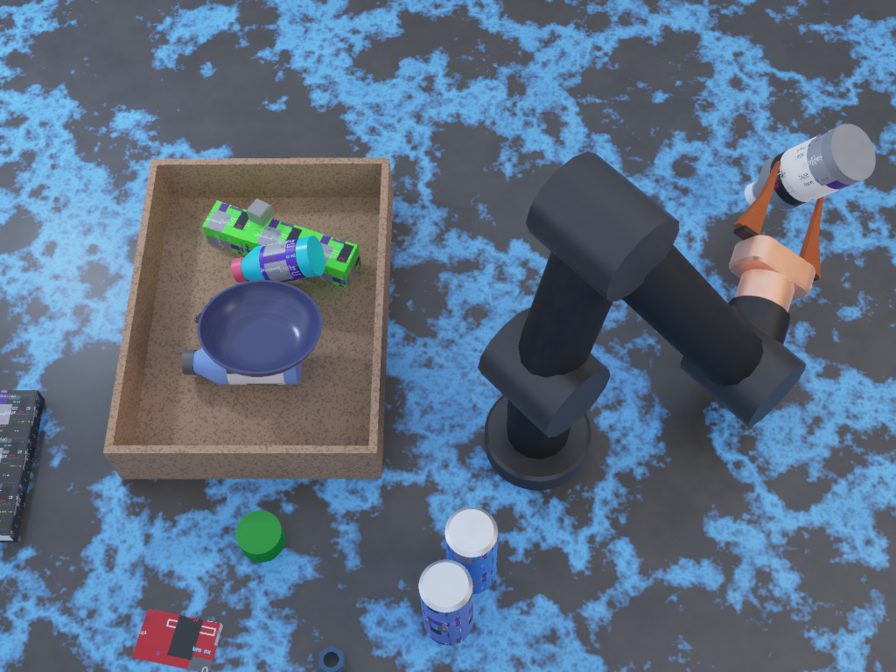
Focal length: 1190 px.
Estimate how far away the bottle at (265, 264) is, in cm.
145.6
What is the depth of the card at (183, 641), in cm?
131.4
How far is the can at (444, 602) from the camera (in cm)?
116.7
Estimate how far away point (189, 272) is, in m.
1.499
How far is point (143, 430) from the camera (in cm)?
139.5
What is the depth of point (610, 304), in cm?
111.0
